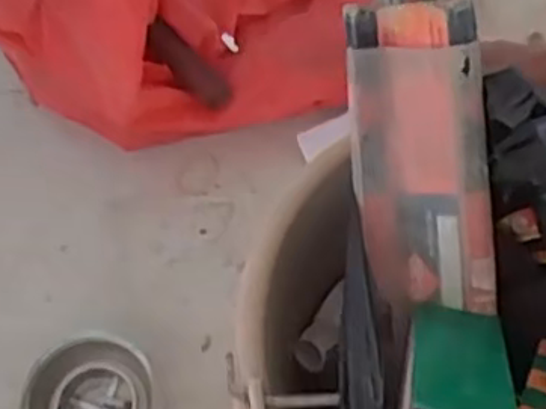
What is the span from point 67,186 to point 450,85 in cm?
39.8

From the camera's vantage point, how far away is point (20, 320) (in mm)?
696

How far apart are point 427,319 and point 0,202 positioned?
0.41 m

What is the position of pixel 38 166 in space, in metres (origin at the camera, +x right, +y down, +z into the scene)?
(-0.198, -0.032, 0.758)

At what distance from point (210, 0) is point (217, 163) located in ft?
0.45

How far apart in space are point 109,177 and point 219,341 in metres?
0.17

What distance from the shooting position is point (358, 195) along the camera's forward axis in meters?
0.48

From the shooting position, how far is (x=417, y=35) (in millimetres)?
449

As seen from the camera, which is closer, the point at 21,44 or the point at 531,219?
the point at 531,219

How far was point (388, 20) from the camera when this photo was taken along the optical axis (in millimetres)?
456

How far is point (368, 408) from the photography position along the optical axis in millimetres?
434

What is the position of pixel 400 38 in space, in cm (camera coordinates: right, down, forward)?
(6.7, -8.7, 45.5)

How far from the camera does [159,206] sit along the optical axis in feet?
2.41

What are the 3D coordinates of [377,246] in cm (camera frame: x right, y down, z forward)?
(5.8, 2.3, 49.0)

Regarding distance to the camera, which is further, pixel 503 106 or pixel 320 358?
pixel 320 358

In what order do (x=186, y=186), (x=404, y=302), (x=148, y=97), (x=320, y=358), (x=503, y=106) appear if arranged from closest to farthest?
1. (x=503, y=106)
2. (x=404, y=302)
3. (x=320, y=358)
4. (x=148, y=97)
5. (x=186, y=186)

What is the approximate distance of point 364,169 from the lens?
48.1 centimetres

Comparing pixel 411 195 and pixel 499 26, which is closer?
pixel 411 195

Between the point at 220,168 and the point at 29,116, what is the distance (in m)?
0.18

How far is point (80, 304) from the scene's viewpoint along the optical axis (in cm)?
69.5

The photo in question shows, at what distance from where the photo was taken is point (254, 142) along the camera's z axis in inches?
29.75

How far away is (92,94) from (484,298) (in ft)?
1.15

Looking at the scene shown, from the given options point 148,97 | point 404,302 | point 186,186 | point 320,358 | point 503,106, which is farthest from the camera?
point 186,186
